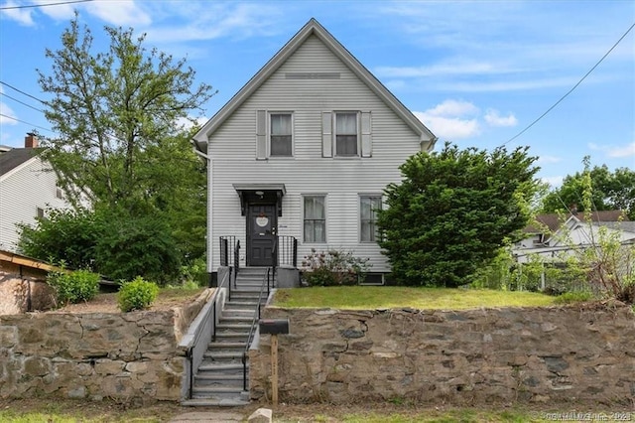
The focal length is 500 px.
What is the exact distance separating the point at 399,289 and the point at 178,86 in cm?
1258

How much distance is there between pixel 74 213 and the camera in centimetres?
1584

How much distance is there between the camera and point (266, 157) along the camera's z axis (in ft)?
51.3

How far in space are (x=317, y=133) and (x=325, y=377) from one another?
30.2 feet

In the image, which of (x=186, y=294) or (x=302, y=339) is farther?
(x=186, y=294)

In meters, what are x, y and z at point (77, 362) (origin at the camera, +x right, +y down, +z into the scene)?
(-3.97, 2.51, 8.28)

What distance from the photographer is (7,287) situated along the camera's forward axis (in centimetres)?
968

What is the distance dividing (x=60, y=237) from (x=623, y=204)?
5964 centimetres

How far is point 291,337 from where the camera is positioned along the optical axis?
823 centimetres

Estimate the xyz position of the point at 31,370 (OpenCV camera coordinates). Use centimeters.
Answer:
(-476, 265, 830)

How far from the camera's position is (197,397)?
26.9 ft

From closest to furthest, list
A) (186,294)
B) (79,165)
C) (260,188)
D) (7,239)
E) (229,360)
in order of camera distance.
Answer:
1. (229,360)
2. (186,294)
3. (260,188)
4. (79,165)
5. (7,239)

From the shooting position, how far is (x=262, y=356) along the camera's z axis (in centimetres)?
809

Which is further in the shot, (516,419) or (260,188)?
(260,188)

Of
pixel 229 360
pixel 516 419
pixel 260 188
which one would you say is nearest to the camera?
pixel 516 419

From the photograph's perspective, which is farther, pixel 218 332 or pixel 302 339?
pixel 218 332

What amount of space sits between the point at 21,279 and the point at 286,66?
9.69m

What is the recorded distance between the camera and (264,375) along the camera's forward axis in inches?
317

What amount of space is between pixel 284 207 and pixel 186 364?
7.88 meters

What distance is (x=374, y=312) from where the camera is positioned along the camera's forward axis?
834cm

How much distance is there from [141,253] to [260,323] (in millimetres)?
6534

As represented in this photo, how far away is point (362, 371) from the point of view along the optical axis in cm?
817

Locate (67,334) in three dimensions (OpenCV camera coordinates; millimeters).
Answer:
(-4179, 2052, 8367)
